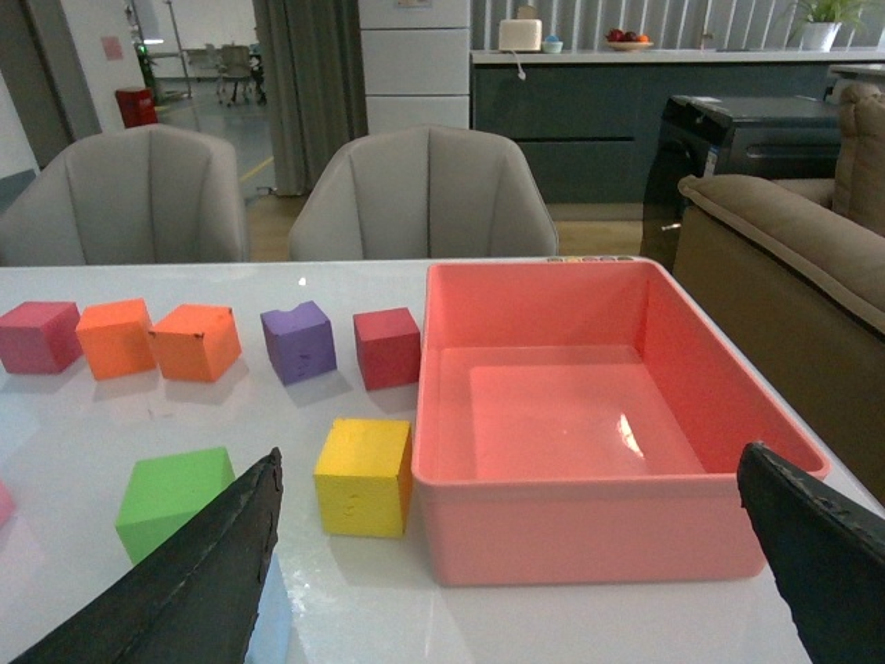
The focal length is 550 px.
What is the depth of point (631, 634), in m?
0.346
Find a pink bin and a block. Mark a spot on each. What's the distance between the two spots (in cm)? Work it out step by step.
Pink bin: pixel (591, 414), depth ≈ 53.2 cm
Block: pixel (364, 466), depth ≈ 38.4 cm
Difference in the image plane ≈ 19.9 cm
Depth difference = 53.2 - 38.4 = 14.8 cm
Total distance = sqrt(difference in the image plane^2 + depth difference^2) = sqrt(19.9^2 + 14.8^2) = 24.8 cm
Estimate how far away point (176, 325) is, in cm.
57.4
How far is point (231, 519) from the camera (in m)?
0.081
